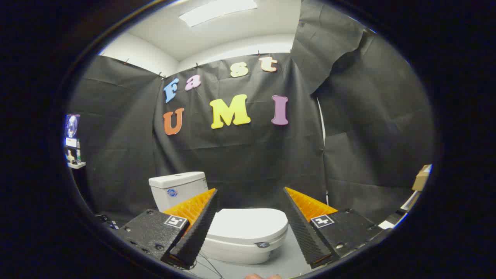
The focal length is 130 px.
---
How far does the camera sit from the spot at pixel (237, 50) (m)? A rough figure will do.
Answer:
1.29m
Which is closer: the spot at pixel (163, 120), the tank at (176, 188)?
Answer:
the tank at (176, 188)
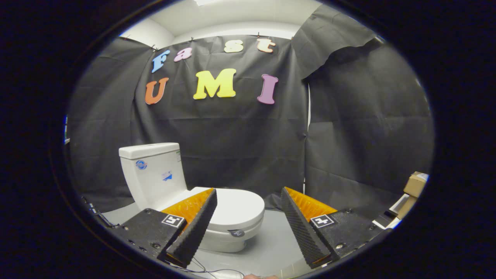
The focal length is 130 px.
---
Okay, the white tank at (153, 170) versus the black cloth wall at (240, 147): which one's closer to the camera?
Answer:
the white tank
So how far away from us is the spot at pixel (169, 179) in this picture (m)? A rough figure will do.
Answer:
0.53m
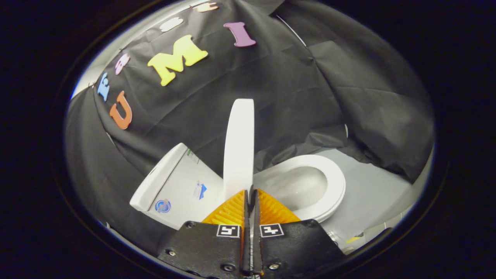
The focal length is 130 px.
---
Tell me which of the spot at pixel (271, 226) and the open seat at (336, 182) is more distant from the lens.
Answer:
the open seat at (336, 182)
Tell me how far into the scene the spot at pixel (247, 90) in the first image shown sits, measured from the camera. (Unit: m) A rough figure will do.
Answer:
1.15m
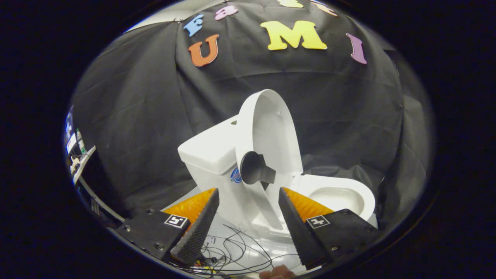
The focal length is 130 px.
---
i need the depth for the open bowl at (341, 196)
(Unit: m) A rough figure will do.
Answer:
0.38m
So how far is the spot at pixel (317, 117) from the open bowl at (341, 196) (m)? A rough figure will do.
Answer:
0.66m
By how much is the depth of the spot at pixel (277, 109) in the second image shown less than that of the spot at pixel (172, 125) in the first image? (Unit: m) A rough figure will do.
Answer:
0.21m
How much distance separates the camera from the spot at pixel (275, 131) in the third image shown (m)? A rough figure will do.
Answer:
1.01m
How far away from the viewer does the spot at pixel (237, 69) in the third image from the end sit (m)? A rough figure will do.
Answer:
0.97m
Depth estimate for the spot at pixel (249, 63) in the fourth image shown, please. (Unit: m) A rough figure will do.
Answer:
0.75m
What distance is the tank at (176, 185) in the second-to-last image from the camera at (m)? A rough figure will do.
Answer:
0.32m
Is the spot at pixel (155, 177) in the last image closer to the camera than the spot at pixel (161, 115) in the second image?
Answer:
yes
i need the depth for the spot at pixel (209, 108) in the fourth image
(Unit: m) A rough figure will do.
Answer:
1.06m
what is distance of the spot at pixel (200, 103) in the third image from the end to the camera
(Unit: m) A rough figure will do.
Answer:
1.02m
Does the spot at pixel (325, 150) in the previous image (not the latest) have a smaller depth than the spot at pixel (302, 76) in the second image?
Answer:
no
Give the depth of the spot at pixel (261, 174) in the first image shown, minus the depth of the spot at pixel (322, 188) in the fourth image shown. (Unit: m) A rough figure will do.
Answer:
0.73m
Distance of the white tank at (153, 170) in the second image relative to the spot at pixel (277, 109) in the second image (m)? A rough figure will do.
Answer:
1.04m
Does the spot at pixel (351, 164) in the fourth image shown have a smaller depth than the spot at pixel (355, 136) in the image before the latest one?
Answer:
no
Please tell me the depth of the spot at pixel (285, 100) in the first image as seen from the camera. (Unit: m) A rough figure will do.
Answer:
1.08m
